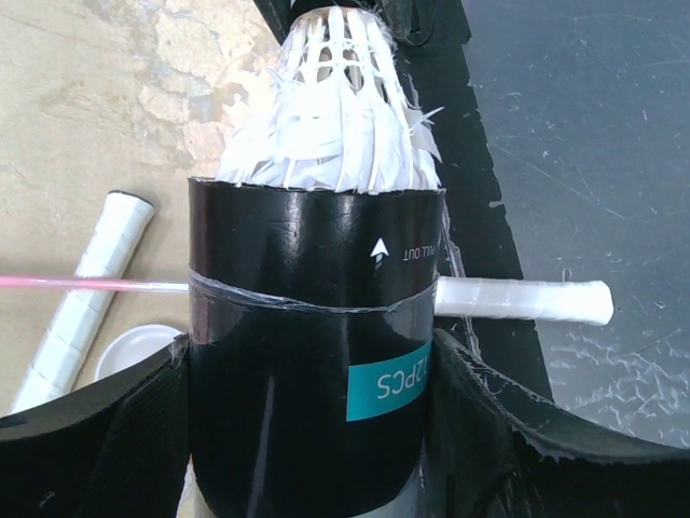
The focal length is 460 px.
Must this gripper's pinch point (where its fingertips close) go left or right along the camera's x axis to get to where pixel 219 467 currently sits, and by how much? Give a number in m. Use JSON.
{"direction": "left", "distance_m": 0.023}

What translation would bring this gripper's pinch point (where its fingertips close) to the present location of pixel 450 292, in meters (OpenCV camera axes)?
(0.074, -0.005, 0.150)

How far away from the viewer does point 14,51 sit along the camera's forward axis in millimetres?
353

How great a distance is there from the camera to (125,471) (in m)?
0.089

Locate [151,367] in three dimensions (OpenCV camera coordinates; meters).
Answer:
(-0.045, 0.025, 0.108)

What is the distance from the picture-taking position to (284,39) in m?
0.131

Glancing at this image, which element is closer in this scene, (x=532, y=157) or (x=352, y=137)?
(x=352, y=137)

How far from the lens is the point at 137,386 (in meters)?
0.095

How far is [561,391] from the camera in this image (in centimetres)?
31.3

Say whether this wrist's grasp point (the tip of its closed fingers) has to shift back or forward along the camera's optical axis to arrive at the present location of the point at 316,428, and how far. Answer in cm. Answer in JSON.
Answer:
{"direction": "back", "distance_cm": 4.7}

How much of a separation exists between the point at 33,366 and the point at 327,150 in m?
0.261

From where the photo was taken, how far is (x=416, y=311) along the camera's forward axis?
10.6cm

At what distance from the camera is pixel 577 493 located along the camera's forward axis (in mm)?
60

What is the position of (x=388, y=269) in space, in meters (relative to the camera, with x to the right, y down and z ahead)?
(0.009, 0.002, 0.097)

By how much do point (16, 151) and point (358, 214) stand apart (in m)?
0.343

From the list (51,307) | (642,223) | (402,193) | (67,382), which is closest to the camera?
(402,193)

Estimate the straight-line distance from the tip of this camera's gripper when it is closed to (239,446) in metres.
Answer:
0.049

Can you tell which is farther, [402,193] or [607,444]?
[402,193]

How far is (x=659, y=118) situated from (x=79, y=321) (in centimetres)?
46.5

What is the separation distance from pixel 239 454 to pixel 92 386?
35 mm

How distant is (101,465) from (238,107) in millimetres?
321

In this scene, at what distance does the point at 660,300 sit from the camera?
1.109 feet

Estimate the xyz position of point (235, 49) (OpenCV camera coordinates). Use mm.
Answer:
(-88, -169, 374)

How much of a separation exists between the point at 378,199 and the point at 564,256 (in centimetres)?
29.3

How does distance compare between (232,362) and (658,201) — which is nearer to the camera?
(232,362)

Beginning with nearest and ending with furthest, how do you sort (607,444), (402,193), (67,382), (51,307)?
(607,444)
(402,193)
(67,382)
(51,307)

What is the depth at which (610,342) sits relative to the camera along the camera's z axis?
32.6 cm
